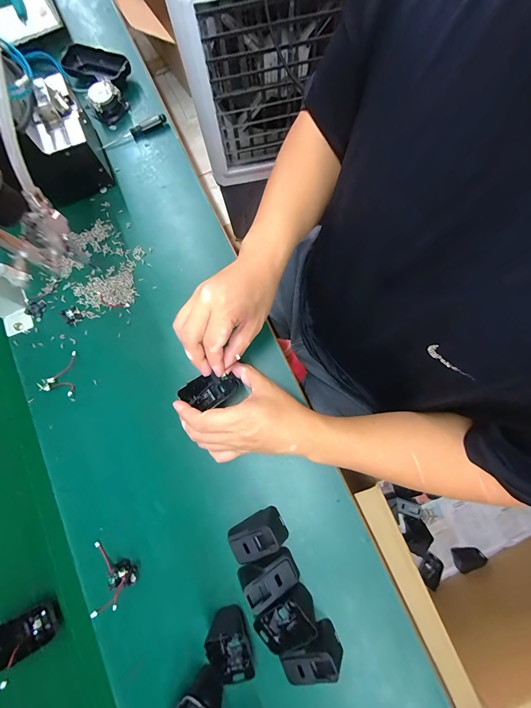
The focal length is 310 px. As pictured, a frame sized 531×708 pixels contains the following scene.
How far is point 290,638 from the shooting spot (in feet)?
1.13

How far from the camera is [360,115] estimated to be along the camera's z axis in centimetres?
27.5

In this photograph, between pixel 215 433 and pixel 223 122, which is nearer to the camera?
pixel 215 433

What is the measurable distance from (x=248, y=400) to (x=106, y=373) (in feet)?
0.72

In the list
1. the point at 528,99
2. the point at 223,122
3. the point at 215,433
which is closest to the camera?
the point at 528,99

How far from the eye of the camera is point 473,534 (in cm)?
75.9

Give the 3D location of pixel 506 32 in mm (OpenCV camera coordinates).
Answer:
(125, -167, 158)

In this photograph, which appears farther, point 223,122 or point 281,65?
point 223,122

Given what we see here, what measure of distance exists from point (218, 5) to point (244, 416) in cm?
67.5

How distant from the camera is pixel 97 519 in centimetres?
38.8

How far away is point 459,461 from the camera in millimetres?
326

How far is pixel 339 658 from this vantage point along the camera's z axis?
1.135ft

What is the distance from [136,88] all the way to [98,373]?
0.48 meters

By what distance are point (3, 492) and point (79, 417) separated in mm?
185

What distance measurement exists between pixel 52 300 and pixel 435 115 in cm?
49.2

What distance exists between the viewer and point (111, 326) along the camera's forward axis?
0.44 metres

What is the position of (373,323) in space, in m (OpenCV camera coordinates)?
(0.126, -0.036, 0.356)

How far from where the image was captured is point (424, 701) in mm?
359

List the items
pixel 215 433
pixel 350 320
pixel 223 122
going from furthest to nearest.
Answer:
pixel 223 122 > pixel 350 320 > pixel 215 433

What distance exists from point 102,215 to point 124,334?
19.3 centimetres

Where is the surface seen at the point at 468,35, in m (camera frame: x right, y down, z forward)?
(0.114, -0.180, 0.172)

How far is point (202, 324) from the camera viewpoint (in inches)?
12.69
